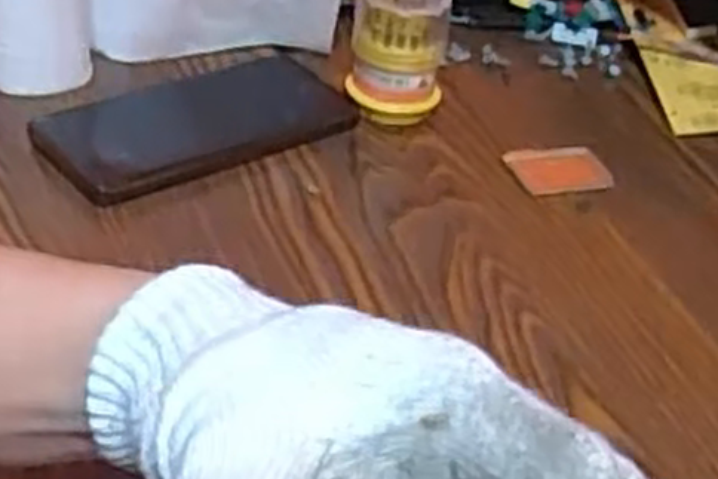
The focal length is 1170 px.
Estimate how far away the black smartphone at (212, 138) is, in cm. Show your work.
Opposite edges: (52, 166), (333, 87)
Physical size parallel to the image plane ≈ 15.7 cm
Size in the image = √((333 - 52)² + (166 - 87)²) = 292 px
Depth = focal length · physical size / size in the image = 1170 · 15.7 / 292 = 62.9 cm
